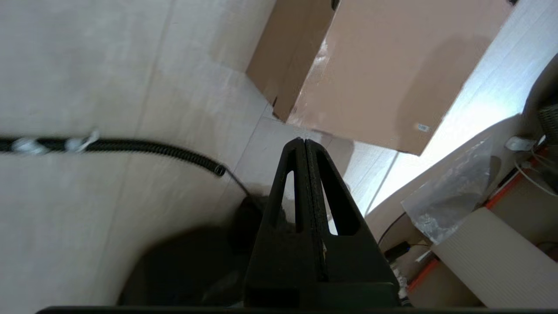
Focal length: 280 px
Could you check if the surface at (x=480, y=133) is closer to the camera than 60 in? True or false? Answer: True
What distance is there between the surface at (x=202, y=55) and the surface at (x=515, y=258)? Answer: 42.1 in
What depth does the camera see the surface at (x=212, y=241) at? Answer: 24.6 in
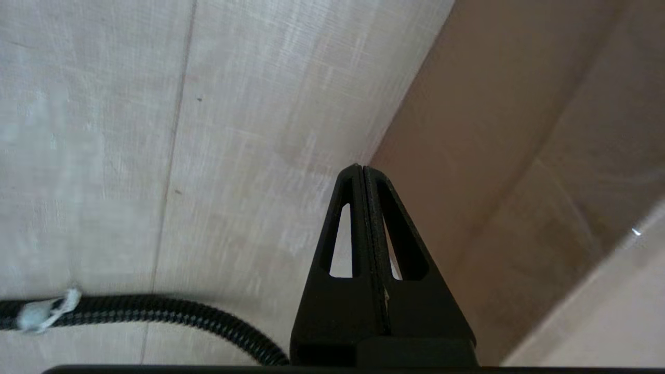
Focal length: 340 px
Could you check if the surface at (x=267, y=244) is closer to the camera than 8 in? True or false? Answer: False
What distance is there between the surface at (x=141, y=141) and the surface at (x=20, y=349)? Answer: 10.6 in
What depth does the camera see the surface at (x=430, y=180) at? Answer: 7.1 in
